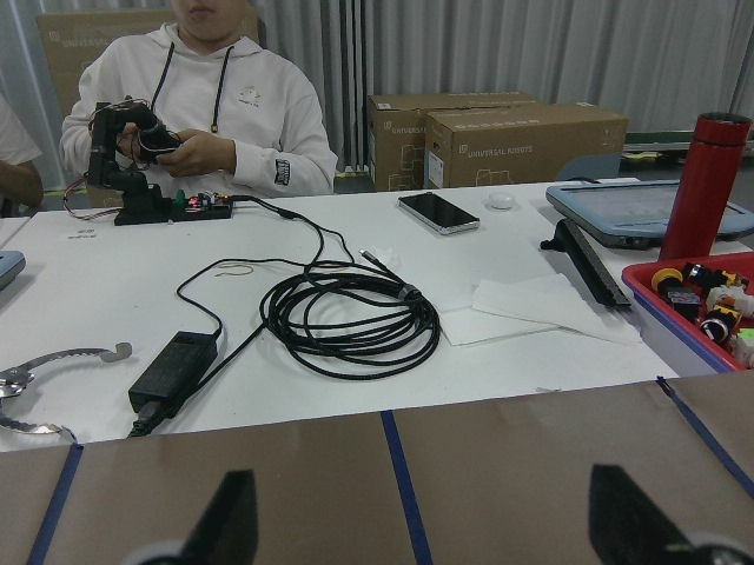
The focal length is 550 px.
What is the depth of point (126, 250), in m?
0.866
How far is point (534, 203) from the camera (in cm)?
103.0
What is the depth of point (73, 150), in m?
1.270
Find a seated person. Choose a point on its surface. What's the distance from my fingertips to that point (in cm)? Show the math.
Where the fingertips would meet: at (419, 479), depth: about 16.0 cm
Seated person: at (200, 118), depth: about 122.5 cm
Ahead = object depth - fingertip depth = 122.5 - 16.0 = 106.5 cm
Right of the fingertips: about -41.1 cm
Down from the fingertips: about -42.5 cm
Distance = sqrt(ahead^2 + right^2 + down^2) = sqrt(106.5^2 + (-41.1)^2 + (-42.5)^2) = 121.8 cm
